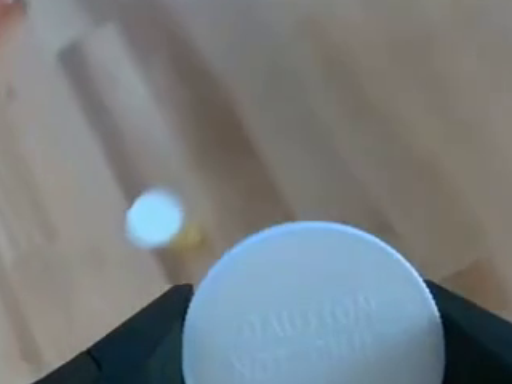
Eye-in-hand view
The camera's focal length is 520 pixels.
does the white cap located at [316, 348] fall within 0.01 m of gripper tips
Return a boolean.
false
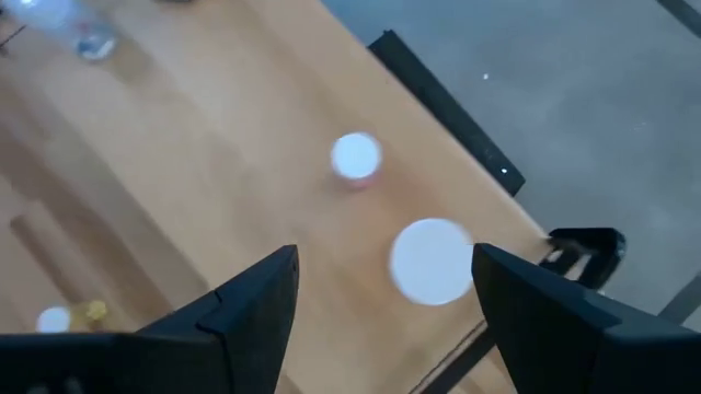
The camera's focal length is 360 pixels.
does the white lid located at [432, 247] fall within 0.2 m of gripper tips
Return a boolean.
true
